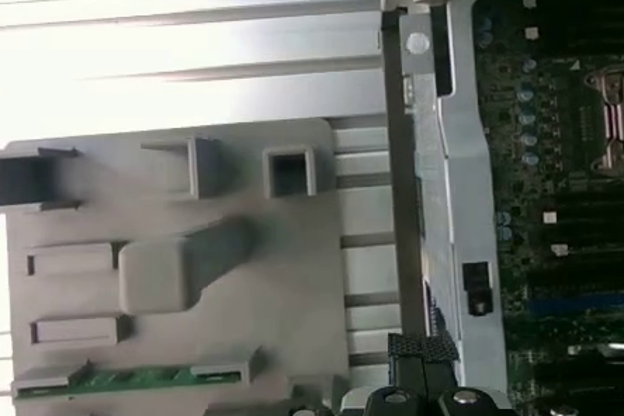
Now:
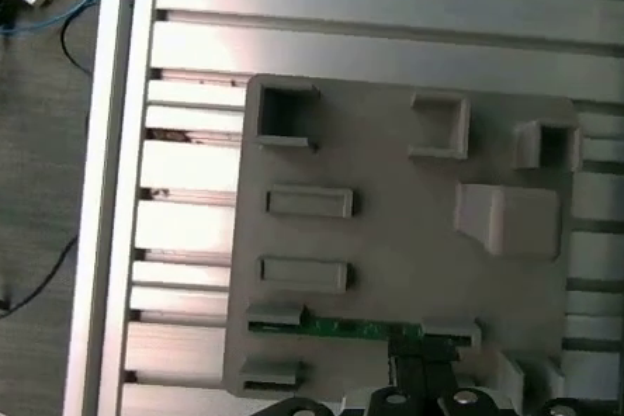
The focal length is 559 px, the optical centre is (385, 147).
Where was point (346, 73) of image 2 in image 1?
[103, 126]
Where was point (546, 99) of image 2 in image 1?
[299, 122]
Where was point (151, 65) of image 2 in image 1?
out of view
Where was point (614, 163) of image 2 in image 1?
[384, 174]
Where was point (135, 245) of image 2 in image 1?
out of view
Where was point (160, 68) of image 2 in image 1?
out of view
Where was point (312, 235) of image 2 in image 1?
[85, 290]
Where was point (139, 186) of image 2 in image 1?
out of view
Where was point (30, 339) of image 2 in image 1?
out of view
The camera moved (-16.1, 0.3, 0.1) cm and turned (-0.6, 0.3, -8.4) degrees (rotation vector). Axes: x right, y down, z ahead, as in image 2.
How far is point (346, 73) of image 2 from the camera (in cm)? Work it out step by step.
Match in image 1: (103, 126)
Lens distortion: small
Without the rotation = (103, 126) rotated by (0.6, -0.3, 8.4) degrees = (106, 79)
Disparity in x = 106 - 346 = -240 px
Pixels from centre = 106 - 385 = -279 px
Depth = (focal length · move right - pixels from centre · move ahead) / disparity = (559 · (-16.1) - (-279) · 0.1) / (-240) = (-8999.9 - (-27.9)) / (-240) = -8972 / (-240) = 37.4 cm
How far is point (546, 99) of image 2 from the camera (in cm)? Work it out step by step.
Match in image 1: (299, 122)
Lens distortion: small
Without the rotation = (299, 122) rotated by (0.6, -0.3, 8.4) degrees = (301, 104)
Disparity in x = 301 - 546 = -245 px
Pixels from centre = 301 - 385 = -84 px
Depth = (focal length · move right - pixels from centre · move ahead) / disparity = (559 · (-16.1) - (-84) · 0.1) / (-245) = (-8999.9 - (-8.4)) / (-245) = -8991.5 / (-245) = 36.7 cm
